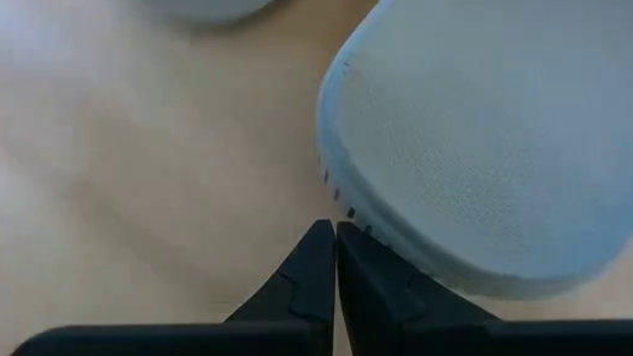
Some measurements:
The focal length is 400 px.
1. How much distance separates the camera from the surface at <50, 296>?
I'd estimate 123 millimetres.
2. From where this photo was taken, how far away is the surface at <278, 165>?
Maybe 127 millimetres.
3. Is the surface at <307, 71> at less than 250 millimetres from the camera?
Yes
4. How much extra depth does the surface at <316, 23> have over the surface at <594, 98>?
Approximately 30 millimetres.
5. What's the distance to the surface at <1, 75> from the camera position?
Somewhere near 142 millimetres.
6. Estimate how far from the lens the surface at <265, 155> is.
The camera is 128 millimetres from the surface at <265, 155>.
7. How far is it from the surface at <307, 71> over to the surface at <1, 75>?
The distance is about 114 millimetres.
